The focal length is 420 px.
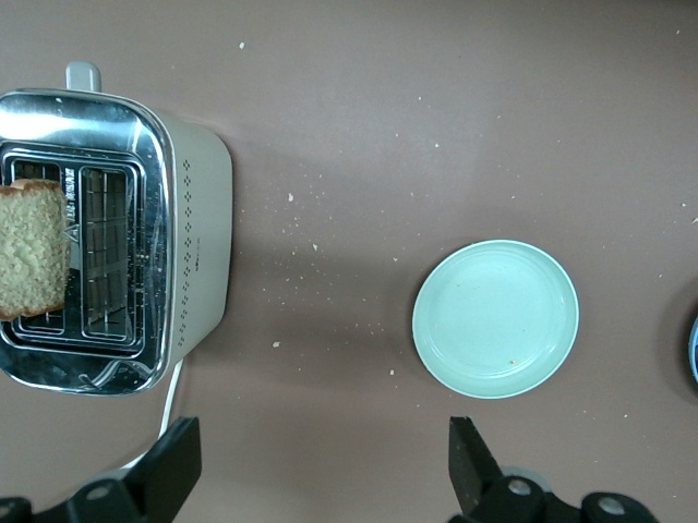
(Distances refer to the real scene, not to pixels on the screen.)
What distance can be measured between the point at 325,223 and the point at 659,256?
1.339 ft

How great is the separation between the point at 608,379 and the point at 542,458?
0.14 metres

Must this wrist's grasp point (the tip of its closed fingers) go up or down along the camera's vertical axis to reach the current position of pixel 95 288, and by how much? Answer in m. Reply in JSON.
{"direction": "up", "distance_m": 0.044}

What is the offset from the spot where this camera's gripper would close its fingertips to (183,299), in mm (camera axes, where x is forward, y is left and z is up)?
(208, 139, 33)

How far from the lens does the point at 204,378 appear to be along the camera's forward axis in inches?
21.62

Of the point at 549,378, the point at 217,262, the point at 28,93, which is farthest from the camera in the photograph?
the point at 549,378

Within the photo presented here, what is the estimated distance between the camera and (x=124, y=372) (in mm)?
355

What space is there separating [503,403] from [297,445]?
27.8 centimetres

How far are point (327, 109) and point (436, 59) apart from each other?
0.442 ft

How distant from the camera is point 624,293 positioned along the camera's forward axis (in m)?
0.52

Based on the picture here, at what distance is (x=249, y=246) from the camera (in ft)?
1.69

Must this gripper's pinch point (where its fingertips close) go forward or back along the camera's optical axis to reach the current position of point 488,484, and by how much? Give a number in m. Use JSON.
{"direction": "back", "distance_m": 0.053}

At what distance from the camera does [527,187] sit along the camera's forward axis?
0.50 metres

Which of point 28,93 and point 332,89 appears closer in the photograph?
point 28,93

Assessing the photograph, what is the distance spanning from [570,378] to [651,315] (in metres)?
0.13

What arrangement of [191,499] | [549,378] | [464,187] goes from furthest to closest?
[191,499], [549,378], [464,187]

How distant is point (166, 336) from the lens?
35.3 cm

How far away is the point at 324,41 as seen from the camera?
0.47 meters

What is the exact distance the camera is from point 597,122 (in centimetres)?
48.3

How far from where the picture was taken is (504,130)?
48.6cm

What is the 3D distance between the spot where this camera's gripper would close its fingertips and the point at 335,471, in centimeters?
46.2

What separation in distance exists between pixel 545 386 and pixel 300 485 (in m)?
0.35

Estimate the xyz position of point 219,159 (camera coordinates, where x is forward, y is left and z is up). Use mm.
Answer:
(441, 139, 112)

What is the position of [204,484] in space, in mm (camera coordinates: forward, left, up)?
(579, 204, -301)

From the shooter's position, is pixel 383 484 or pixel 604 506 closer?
pixel 604 506

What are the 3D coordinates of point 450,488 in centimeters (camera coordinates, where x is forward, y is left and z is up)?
(57.4, -13.5, -30.4)

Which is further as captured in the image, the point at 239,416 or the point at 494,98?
the point at 239,416
